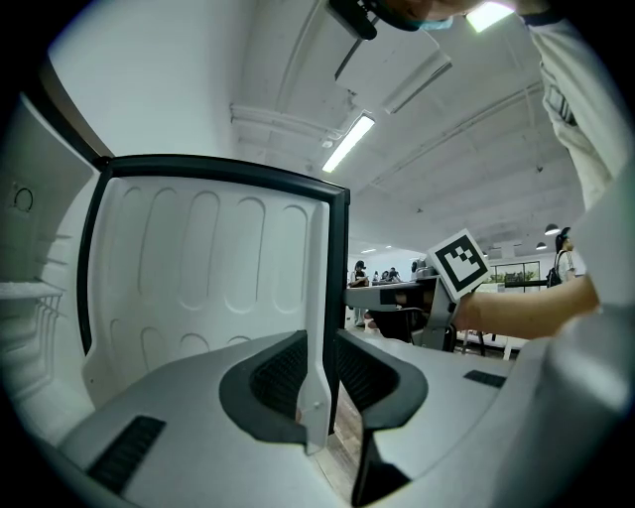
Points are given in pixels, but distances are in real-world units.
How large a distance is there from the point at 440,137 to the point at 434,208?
96.67 inches

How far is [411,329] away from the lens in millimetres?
187

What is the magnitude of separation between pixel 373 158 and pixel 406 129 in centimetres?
77.3

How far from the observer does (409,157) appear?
2218mm

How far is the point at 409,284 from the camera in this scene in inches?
6.39

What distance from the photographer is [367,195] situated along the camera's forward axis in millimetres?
3475

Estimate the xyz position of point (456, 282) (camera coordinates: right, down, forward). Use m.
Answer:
(0.146, 0.030, 0.126)

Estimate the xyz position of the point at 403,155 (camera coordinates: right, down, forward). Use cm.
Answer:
(148.4, -177.8, 219.7)

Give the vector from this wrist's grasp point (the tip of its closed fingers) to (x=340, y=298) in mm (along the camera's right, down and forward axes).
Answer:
(21, 9, 96)

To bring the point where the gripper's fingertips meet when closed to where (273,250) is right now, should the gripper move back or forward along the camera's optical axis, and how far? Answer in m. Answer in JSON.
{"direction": "forward", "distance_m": 0.061}

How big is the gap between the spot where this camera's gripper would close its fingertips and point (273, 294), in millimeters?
80

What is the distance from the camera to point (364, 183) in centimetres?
308.3

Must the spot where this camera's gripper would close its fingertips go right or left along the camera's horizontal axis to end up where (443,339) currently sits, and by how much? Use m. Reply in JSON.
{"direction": "right", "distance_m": 0.139}

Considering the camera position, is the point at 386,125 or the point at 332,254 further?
the point at 386,125

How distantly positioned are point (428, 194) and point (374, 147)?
206.4 cm

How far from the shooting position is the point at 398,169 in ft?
8.322

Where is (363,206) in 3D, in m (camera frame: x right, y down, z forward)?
(1.091, -1.201, 3.614)

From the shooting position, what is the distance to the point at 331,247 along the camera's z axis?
0.684 ft

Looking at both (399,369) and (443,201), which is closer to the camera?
(399,369)

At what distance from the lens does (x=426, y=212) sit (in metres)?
3.943

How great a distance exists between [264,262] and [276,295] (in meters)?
0.040

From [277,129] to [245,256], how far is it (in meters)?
2.142

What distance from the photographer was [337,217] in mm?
208

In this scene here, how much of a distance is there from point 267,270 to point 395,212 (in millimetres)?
4344

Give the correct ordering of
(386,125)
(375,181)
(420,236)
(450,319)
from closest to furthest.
(450,319)
(386,125)
(375,181)
(420,236)

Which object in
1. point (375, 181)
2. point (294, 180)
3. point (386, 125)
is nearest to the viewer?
point (294, 180)

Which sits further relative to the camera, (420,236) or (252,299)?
(420,236)
